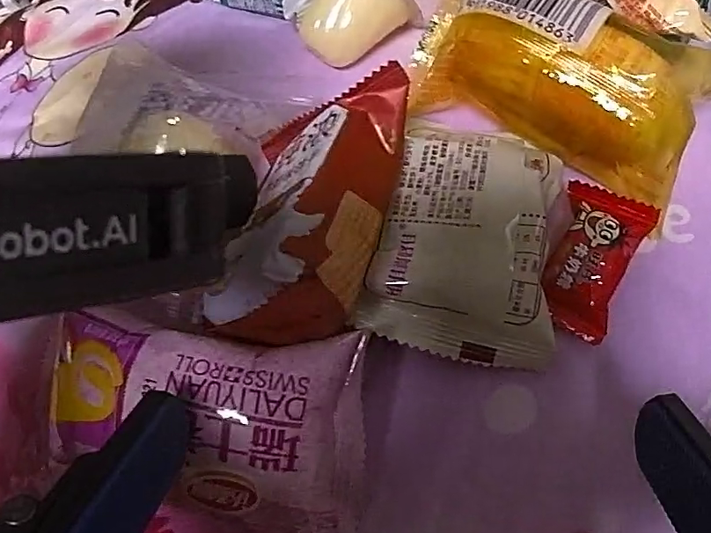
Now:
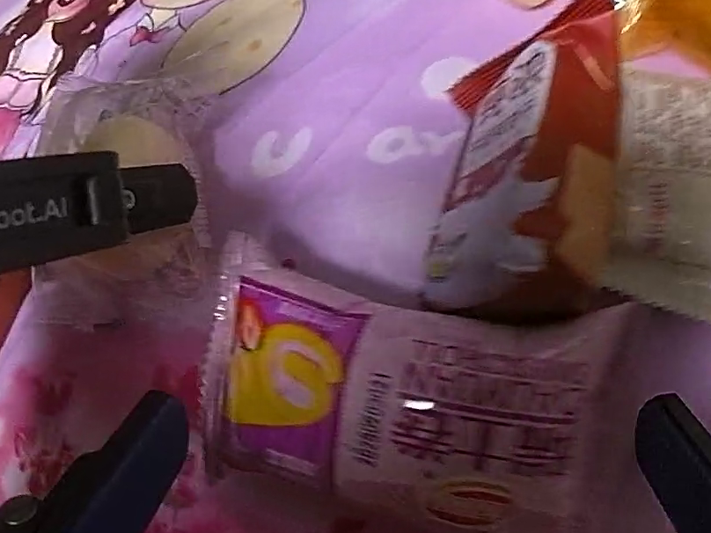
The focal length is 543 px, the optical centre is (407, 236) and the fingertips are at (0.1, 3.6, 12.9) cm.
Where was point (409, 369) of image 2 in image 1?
[169, 377]
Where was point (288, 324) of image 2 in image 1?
[90, 341]
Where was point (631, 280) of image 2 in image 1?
[372, 318]
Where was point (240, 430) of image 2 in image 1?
[59, 427]
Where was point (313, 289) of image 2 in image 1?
[114, 313]
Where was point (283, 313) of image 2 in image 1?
[88, 332]
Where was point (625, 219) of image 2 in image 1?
[375, 264]
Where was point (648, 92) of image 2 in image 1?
[417, 149]
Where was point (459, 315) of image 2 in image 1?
[212, 335]
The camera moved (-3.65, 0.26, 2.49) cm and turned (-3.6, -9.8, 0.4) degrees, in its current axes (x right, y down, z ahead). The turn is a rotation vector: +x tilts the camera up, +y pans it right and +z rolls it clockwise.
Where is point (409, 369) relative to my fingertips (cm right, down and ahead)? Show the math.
Same point in image 1: (169, 377)
Lens distortion: too large to triangulate
Depth by eye ≈ 10.2 cm
Right of the camera = (x - centre x) * depth / focal length = (409 - 407) * 10.2 / 543 = 0.0 cm
Down from the camera = (y - centre y) * depth / focal length = (369 - 236) * 10.2 / 543 = 2.5 cm
From the fingertips = (right, down, depth) - fingertips = (0.0, 2.5, 10.2) - (0.1, 3.6, 12.9) = (-0.1, -1.1, -2.7) cm
Between the fingers? maybe
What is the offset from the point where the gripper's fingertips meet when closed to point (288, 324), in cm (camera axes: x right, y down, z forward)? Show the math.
Same point in image 1: (90, 341)
Lens distortion: too large to triangulate
Depth by eye ≈ 11.2 cm
Right of the camera = (x - centre x) * depth / focal length = (288 - 407) * 11.2 / 543 = -2.5 cm
Down from the camera = (y - centre y) * depth / focal length = (324 - 236) * 11.2 / 543 = 1.8 cm
From the fingertips = (right, down, depth) - fingertips = (-2.5, 1.8, 11.2) - (0.1, 3.6, 12.9) = (-2.6, -1.8, -1.7) cm
Between the fingers? no
